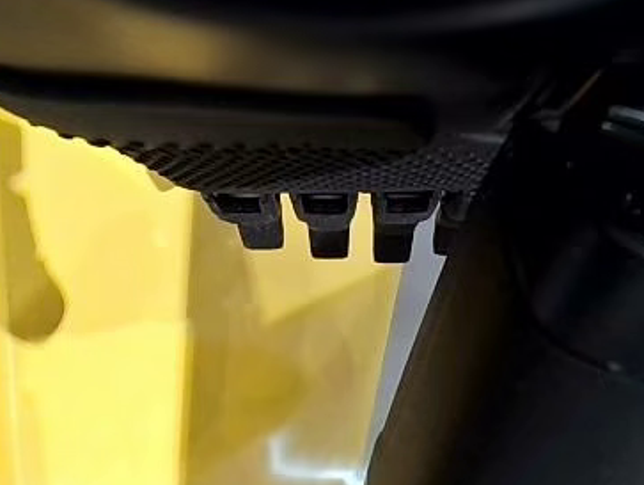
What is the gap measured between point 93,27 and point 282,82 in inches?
0.70

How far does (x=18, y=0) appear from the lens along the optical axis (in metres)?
0.05

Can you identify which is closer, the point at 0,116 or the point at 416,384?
the point at 416,384

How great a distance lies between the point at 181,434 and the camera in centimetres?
27.7

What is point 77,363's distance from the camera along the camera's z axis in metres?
0.20

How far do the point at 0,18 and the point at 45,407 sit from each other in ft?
0.55

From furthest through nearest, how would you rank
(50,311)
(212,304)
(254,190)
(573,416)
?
1. (212,304)
2. (50,311)
3. (254,190)
4. (573,416)

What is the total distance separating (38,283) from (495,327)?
6.25 inches

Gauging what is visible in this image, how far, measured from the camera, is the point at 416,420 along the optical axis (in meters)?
0.07

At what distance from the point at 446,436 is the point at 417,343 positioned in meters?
0.01

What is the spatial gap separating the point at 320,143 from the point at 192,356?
0.22 meters

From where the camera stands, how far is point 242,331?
0.31m

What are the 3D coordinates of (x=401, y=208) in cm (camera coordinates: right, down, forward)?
(1.9, -0.8, 13.1)

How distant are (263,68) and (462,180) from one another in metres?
0.05

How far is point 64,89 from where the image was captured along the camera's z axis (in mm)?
63

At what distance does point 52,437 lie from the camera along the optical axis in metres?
0.20

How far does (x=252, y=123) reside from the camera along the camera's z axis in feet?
0.22

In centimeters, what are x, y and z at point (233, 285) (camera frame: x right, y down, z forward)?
(-4.7, 2.3, 29.1)

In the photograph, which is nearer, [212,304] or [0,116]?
[0,116]

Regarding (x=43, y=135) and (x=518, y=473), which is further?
(x=43, y=135)

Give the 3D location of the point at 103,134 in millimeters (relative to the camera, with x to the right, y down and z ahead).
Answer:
(-27, -13, 72)

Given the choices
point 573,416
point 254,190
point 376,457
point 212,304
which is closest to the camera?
point 573,416

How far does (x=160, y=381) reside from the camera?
0.25 metres
